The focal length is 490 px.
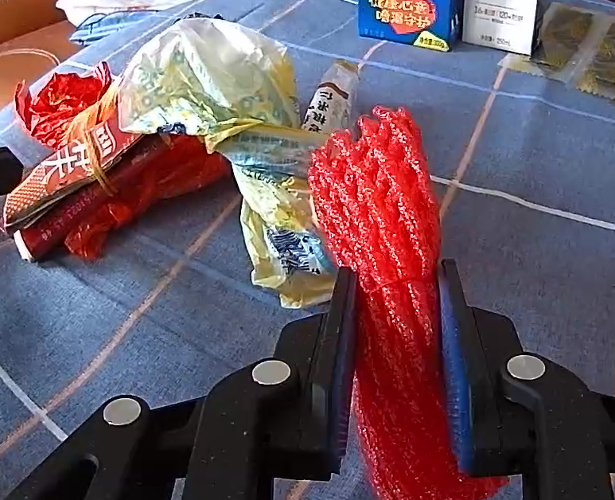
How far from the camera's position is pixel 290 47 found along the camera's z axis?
0.330m

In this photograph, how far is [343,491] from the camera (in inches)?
5.44

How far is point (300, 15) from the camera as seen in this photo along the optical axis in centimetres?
36.2

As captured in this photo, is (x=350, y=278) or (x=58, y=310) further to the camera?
(x=58, y=310)

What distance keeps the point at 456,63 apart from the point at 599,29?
134mm

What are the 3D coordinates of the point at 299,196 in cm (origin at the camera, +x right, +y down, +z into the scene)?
(-0.3, -1.9, 17.0)

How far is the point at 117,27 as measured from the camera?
87.3cm

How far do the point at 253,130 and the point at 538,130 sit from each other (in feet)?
0.549

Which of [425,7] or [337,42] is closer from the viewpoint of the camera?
[425,7]

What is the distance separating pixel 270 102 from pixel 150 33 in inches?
9.88

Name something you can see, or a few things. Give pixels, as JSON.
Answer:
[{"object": "red foam net", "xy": [388, 208]}]

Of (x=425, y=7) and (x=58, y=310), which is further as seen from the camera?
(x=425, y=7)

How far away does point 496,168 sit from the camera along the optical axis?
0.746 ft

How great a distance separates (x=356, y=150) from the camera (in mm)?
135

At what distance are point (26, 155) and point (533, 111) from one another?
0.304 m

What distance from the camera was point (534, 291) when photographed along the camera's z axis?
0.583ft

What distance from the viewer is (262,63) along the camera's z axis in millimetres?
173

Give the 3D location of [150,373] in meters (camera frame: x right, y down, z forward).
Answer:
(-0.059, 0.047, 0.174)
